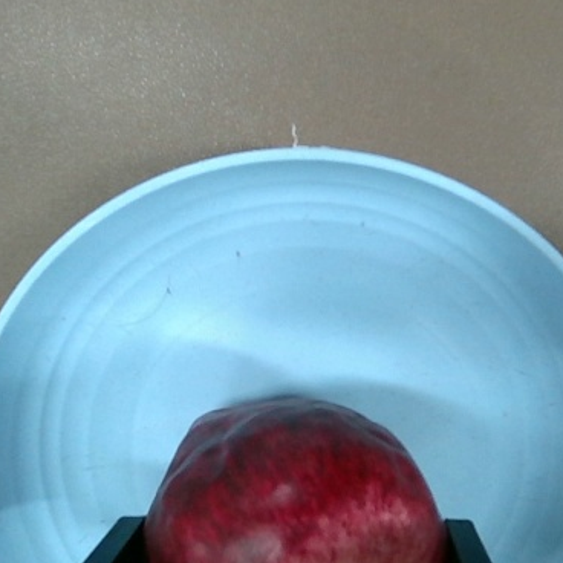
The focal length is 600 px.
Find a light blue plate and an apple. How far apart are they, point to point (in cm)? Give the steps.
Light blue plate: at (355, 280), depth ≈ 17.8 cm
Apple: at (294, 530), depth ≈ 12.0 cm
Offset across the image ≈ 5.8 cm
Depth offset = 17.8 − 12.0 = 5.8 cm
Distance = √(offset across the image² + depth offset²) = √(5.8² + 5.8²) = 8.2 cm
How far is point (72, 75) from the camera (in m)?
0.17
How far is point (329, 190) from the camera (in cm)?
16.2
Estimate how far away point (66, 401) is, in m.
0.18
